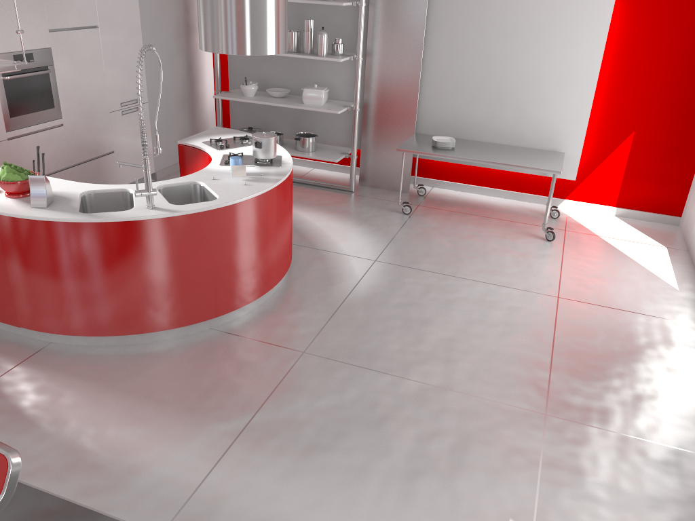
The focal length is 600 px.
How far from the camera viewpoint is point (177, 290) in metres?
3.76

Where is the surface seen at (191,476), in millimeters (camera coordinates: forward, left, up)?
(2877, 744, -1033)

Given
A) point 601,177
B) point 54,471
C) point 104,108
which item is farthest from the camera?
point 601,177

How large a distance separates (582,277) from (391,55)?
117 inches

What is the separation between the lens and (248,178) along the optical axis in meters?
4.19

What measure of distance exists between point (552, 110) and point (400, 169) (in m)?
1.68

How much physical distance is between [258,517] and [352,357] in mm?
1341

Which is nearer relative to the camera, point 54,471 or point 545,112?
point 54,471

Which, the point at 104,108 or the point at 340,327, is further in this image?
the point at 104,108

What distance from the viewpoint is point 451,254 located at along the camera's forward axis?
17.5 ft

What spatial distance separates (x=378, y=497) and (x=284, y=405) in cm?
81

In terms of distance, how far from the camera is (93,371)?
3573mm

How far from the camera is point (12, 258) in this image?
11.7ft

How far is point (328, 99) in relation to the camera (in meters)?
6.72

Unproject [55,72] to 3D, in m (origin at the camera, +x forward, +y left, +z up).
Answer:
(5.17, 2.50, 1.61)

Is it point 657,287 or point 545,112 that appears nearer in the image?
point 657,287

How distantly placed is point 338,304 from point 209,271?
104 cm

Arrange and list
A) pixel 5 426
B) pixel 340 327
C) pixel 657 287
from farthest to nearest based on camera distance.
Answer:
1. pixel 657 287
2. pixel 340 327
3. pixel 5 426

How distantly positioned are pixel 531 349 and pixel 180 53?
505cm

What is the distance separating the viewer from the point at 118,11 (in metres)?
5.72

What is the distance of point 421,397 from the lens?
3.50 m

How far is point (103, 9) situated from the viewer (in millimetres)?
5536

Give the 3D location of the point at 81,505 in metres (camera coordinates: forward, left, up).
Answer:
(2.70, 1.19, -1.10)
